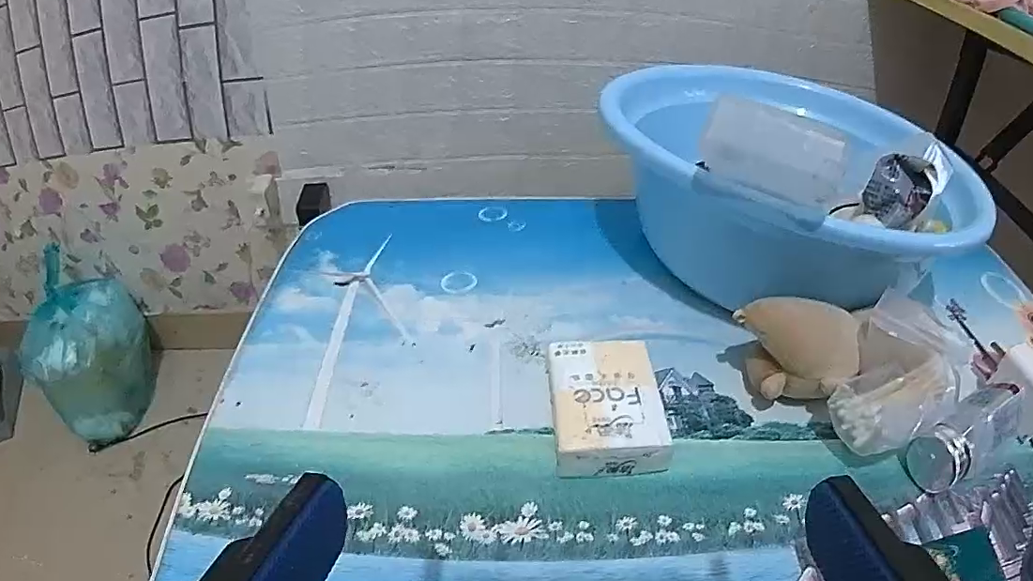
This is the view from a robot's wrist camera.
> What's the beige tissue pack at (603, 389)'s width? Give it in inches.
Approx. 1.8 inches.
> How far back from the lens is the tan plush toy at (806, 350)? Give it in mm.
Approx. 249 millimeters.
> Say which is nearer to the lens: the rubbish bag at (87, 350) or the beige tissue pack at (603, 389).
The beige tissue pack.
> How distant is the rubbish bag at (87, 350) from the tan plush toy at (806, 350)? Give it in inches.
Approx. 41.1 inches.
